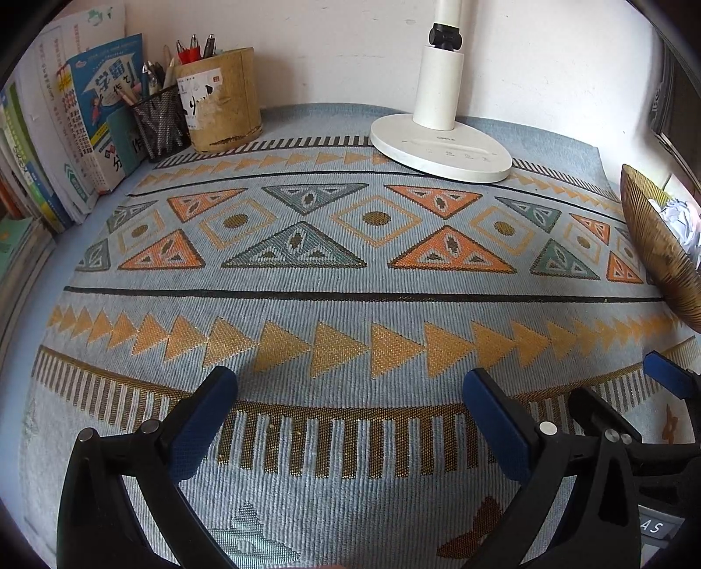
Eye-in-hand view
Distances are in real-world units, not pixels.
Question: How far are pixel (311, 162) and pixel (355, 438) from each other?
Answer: 8.7 inches.

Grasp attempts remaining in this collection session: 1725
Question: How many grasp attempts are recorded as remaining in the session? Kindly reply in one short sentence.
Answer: There are 1725 grasp attempts remaining.

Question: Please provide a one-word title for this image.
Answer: Tabletop

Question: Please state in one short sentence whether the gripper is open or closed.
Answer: The gripper is open.

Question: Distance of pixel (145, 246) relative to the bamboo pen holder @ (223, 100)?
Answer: 6.7 inches.

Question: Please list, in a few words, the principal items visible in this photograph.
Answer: Patterned tablecloth, books, pen holders, white stand, woven-look bowl

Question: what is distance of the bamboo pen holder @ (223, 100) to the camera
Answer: 8.1 inches.

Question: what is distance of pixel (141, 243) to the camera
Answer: 6.5 inches.

